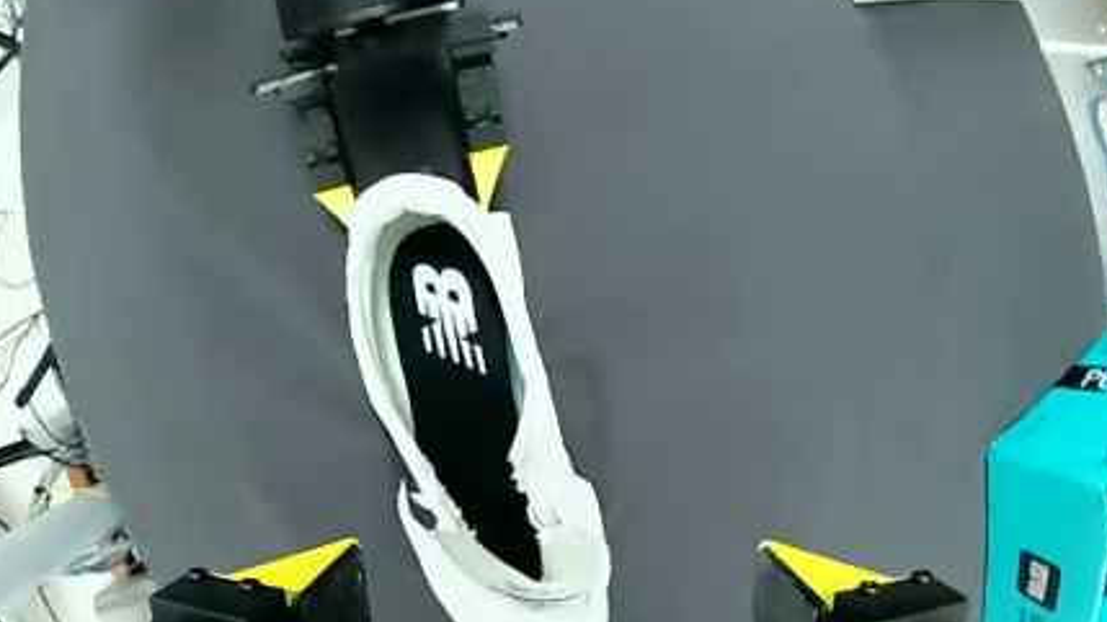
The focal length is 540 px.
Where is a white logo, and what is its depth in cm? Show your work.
Location: (439, 287)
Opposite edges: (437, 270), (456, 361)
Size in the image = sqrt((456 - 437)^2 + (361 - 270)^2) = 93 px
Real size: about 4.5 cm
Depth = focal length * real size / size in the image = 540 * 4.5 / 93 = 26.1 cm
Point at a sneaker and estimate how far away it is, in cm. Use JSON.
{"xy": [458, 339], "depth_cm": 25.9}
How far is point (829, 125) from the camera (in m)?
0.33
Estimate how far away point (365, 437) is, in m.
0.31
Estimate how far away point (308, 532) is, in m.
0.31
